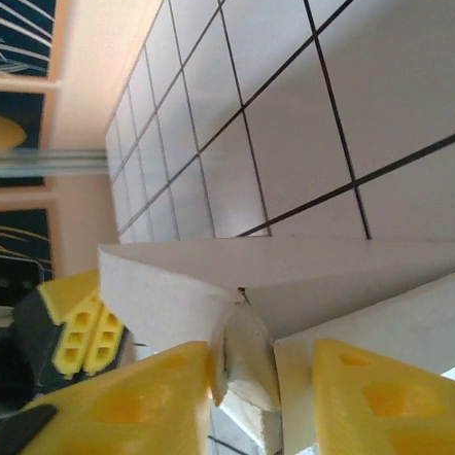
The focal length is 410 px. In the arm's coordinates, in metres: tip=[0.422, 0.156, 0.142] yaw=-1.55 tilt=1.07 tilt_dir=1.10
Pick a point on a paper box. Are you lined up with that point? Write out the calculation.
Paper box: pixel (428, 305)
Spot straight below the gripper: (347, 339)
Error right in the picture: about 0.001 m
Error up in the picture: about 0.004 m
Picture right, in the arm's axes = (cos(yaw), sin(yaw)) = (cos(-1.55), sin(-1.55)) = (0.021, -1.000)
Picture up, in the arm's axes = (-sin(yaw), cos(yaw)) = (1.000, 0.021)
Move = error right * picture right + error up * picture up = 0.001 * (0.021, -1.000) + 0.004 * (1.000, 0.021) = (0.004, -0.001) m
Goal = tip + move = (0.422, 0.156) + (0.004, -0.001) = (0.426, 0.155) m
Distance to move = sqrt(0.004^2 + (-0.001)^2) = 0.004 m
Lined up (within 0.02 m)? 0.004 < 0.02, so yes
